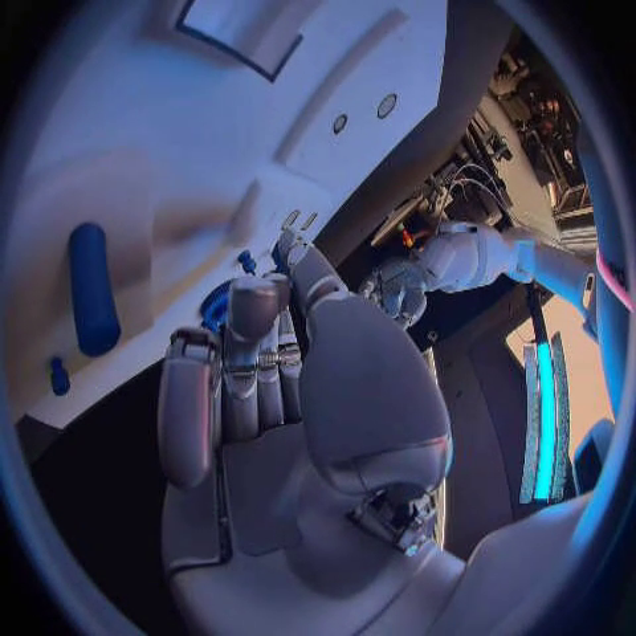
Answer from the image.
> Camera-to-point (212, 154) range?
2.6 inches
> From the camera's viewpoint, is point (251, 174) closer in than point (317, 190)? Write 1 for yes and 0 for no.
1
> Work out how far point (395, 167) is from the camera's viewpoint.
9.1 inches
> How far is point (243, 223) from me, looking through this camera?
4.7 inches
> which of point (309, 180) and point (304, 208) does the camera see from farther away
point (304, 208)
